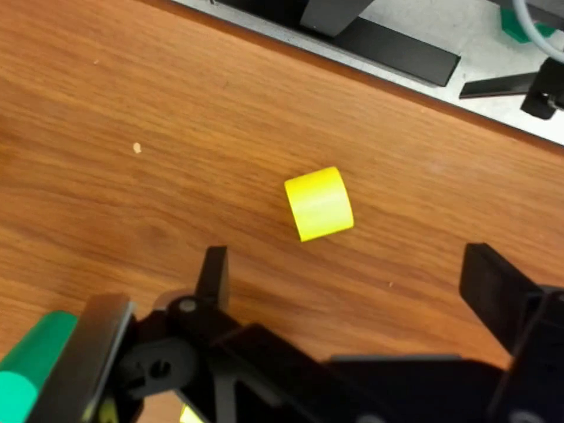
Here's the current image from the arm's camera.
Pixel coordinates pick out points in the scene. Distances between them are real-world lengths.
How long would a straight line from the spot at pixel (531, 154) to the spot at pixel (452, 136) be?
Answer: Around 4.5 cm.
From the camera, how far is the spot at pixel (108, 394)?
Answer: Somewhere near 8.5 cm.
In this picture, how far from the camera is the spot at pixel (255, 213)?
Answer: 24.2 cm, roughly.
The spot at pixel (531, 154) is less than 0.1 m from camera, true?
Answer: No.
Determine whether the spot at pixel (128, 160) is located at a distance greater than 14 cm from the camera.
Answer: Yes.
